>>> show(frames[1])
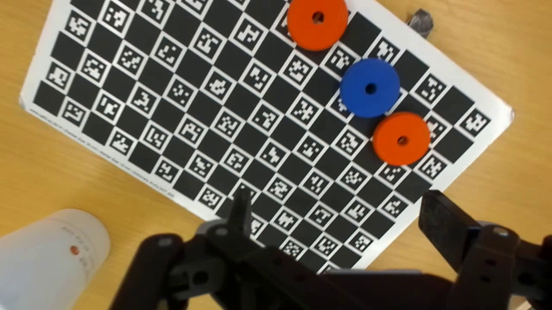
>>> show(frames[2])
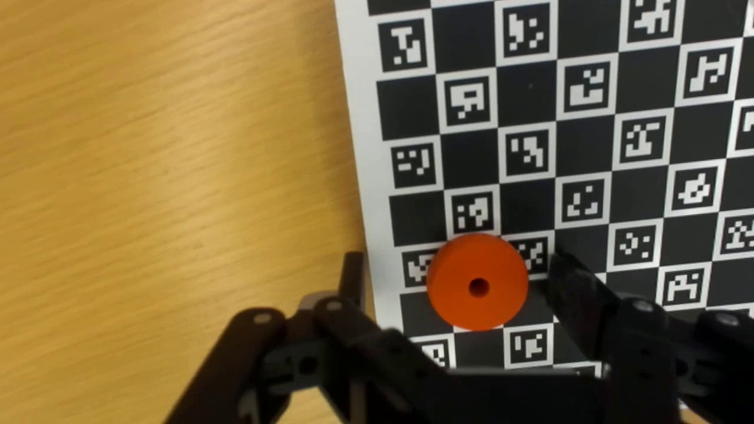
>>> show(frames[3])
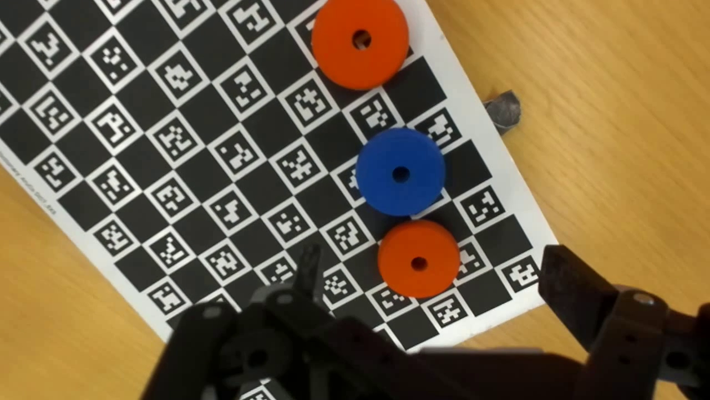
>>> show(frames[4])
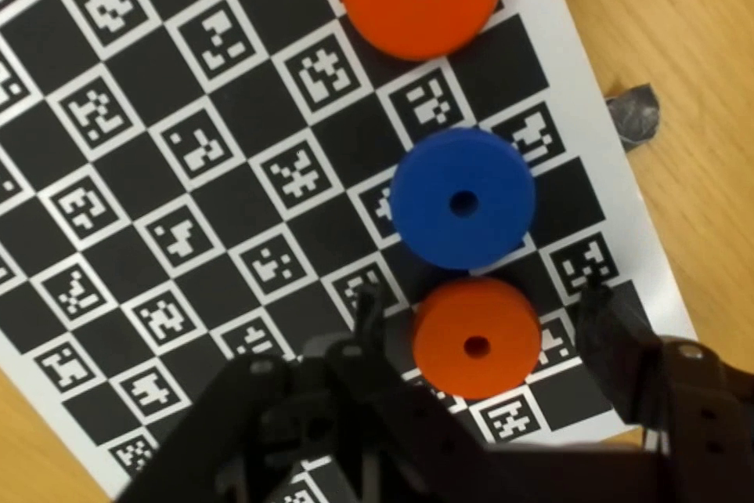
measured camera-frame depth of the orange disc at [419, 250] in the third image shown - 0.18 meters
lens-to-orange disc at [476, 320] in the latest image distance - 0.16 meters
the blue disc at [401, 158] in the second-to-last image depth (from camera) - 0.17 meters
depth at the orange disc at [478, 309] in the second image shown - 0.16 meters
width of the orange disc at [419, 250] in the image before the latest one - 0.04 meters
